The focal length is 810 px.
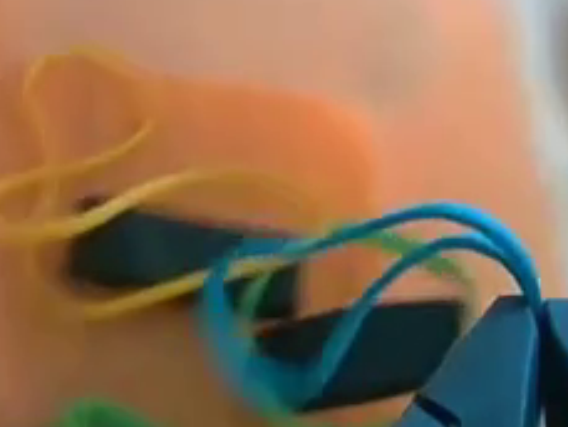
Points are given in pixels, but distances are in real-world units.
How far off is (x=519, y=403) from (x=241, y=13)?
0.21 metres

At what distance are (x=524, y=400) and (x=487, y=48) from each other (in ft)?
0.79

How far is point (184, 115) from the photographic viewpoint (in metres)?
0.24

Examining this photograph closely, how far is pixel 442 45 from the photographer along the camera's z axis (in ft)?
0.94

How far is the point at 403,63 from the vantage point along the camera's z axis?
0.28m

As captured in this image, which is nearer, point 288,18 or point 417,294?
point 417,294

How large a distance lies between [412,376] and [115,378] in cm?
6.9

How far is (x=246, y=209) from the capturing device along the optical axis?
0.23m

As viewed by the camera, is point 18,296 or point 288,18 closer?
point 18,296

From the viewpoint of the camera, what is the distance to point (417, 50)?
281 mm

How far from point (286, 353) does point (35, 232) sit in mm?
67

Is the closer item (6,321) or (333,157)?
(6,321)

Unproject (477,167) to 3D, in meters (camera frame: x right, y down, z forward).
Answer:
(0.065, -0.015, 0.266)

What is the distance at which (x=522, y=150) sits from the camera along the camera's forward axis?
0.912 feet

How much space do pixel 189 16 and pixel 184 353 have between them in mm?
104

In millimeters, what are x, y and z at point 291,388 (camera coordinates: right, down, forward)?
(2, 40, 191)

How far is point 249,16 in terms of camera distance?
0.26m

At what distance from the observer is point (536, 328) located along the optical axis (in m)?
0.09

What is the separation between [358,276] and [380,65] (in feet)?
0.27

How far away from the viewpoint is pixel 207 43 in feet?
0.83

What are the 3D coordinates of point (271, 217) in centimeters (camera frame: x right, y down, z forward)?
(-0.2, 0.1, 23.2)
